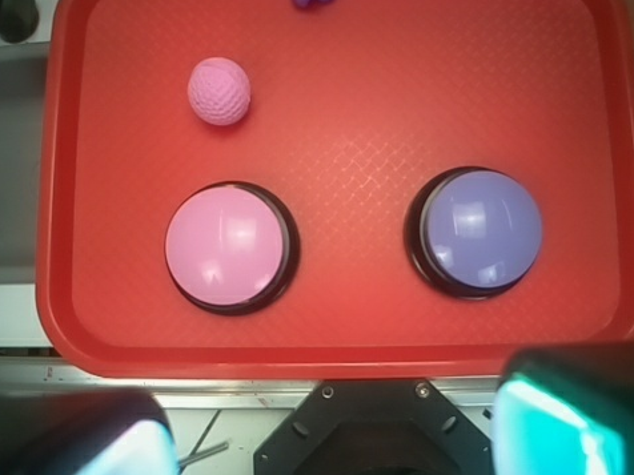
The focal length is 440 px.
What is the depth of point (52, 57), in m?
0.292
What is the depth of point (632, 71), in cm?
29.8
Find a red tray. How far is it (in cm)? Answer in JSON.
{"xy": [601, 133], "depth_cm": 30.7}
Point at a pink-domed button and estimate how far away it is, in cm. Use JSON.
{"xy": [229, 246], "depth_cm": 26.6}
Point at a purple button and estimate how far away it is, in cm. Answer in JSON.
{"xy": [480, 228], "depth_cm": 27.0}
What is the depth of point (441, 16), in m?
0.311
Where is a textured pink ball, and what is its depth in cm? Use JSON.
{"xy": [221, 92], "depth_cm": 27.9}
